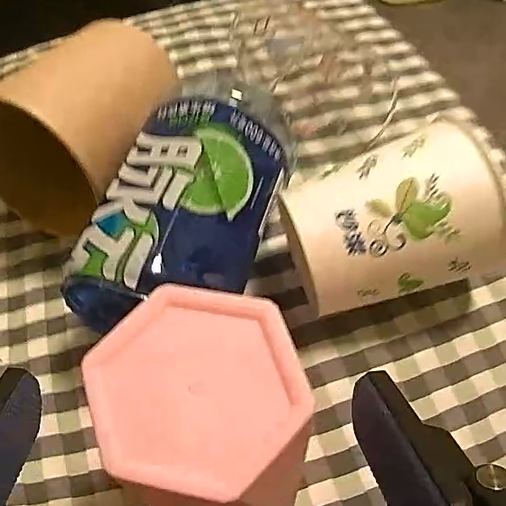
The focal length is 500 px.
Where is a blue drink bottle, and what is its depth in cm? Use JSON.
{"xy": [182, 201], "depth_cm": 16.9}
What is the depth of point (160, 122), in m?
0.200
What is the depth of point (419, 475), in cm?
7.7
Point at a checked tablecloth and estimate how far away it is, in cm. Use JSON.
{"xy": [499, 405], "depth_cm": 17.3}
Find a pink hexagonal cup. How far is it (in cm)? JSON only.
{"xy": [202, 405], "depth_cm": 10.2}
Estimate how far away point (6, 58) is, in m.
0.366
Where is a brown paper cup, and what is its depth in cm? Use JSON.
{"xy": [68, 127], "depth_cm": 19.3}
